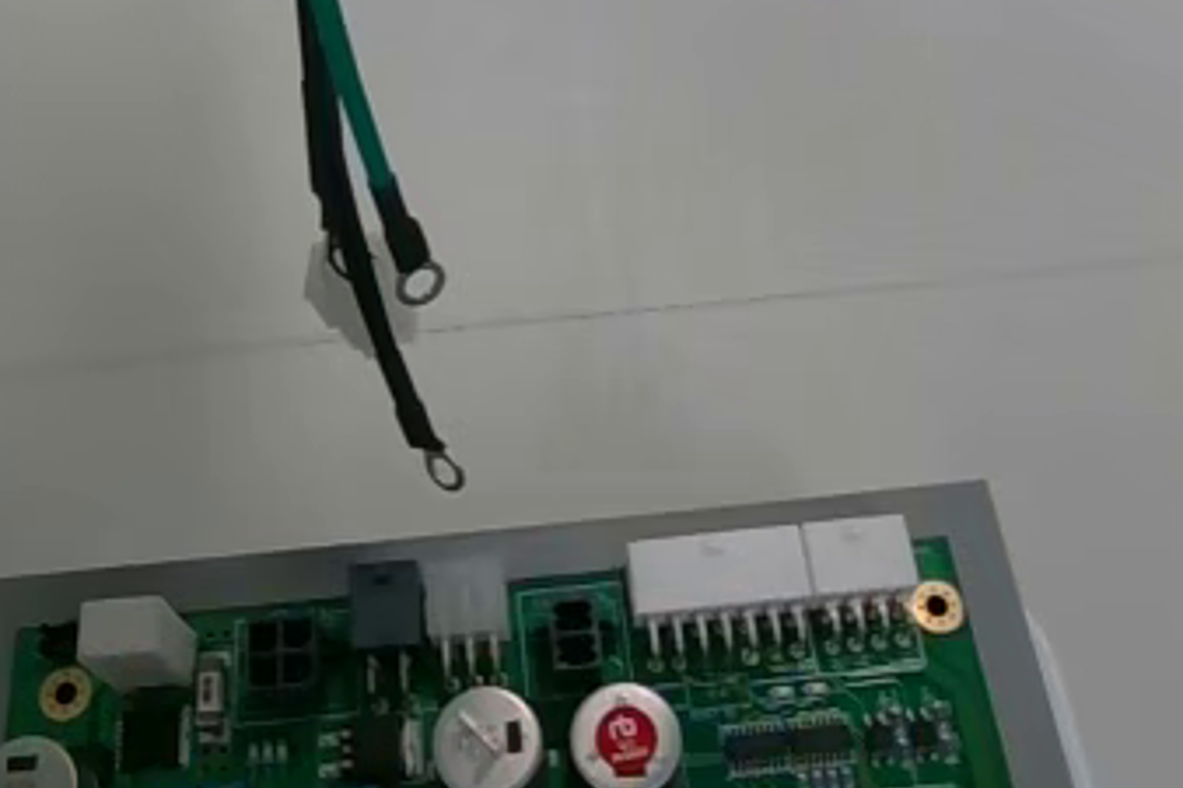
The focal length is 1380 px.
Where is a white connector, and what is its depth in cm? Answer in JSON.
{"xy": [883, 555], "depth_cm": 24.2}
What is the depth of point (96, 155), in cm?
49.9
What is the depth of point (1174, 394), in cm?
41.8
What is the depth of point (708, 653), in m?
0.24
